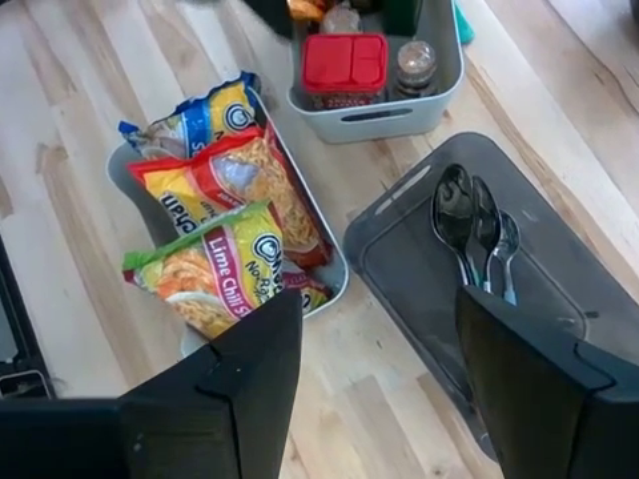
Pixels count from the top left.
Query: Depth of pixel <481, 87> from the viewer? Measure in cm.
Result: Approximately 39.6 centimetres.
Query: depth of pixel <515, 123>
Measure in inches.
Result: About 15.1 inches from the camera.
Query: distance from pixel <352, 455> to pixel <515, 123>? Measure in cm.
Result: Roughly 32.7 centimetres in a straight line.
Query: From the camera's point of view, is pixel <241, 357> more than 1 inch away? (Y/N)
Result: Y
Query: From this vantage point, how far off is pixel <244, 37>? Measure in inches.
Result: Close to 17.6 inches.
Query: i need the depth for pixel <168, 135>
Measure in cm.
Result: Estimated at 33.3 centimetres.
